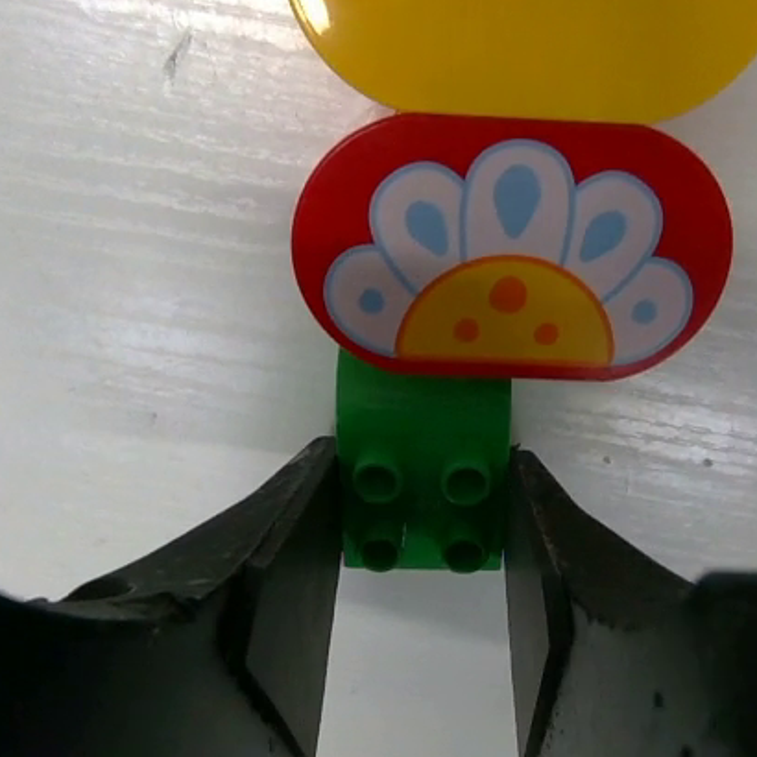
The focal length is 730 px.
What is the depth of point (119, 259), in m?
0.135
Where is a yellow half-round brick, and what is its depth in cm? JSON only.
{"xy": [536, 34], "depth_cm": 9.1}
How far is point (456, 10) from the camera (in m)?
0.089
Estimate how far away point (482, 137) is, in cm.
9.6
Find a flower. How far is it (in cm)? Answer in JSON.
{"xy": [512, 246], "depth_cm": 10.3}
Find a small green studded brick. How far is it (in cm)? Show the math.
Position in the image: (425, 468)
Endpoints: (338, 461), (508, 464)
Apparent size = sqrt((508 - 338)**2 + (464 - 461)**2) = 170 px
Real size ~ 3.2 cm
Distance from the camera = focal length * real size / apparent size = 730 * 3.2 / 170 = 13.7 cm
